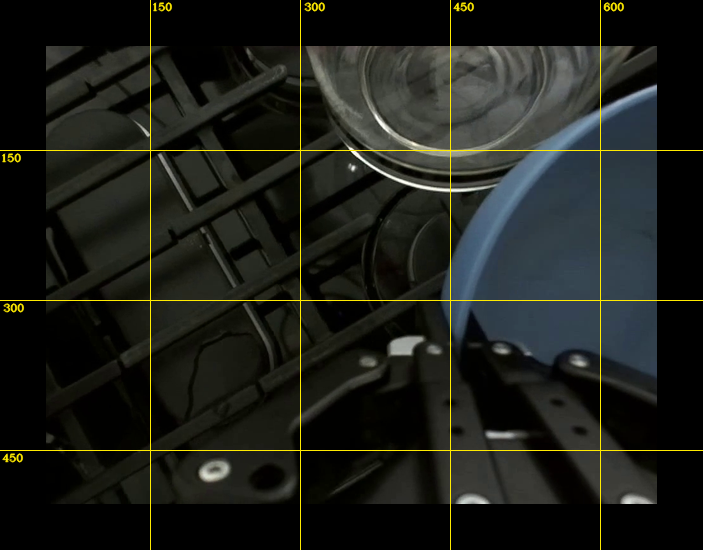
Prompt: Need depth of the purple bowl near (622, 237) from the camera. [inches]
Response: 8.1

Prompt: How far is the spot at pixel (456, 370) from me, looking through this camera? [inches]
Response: 4.7

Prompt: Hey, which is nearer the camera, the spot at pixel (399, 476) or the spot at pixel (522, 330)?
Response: spot at pixel (399, 476)

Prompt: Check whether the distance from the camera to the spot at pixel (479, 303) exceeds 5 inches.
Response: yes

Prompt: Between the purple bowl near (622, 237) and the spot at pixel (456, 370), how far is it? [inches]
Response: 5.3

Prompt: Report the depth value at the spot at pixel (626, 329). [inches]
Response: 8.6

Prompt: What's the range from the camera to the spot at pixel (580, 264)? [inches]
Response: 8.2

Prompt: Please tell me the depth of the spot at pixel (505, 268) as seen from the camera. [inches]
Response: 7.7

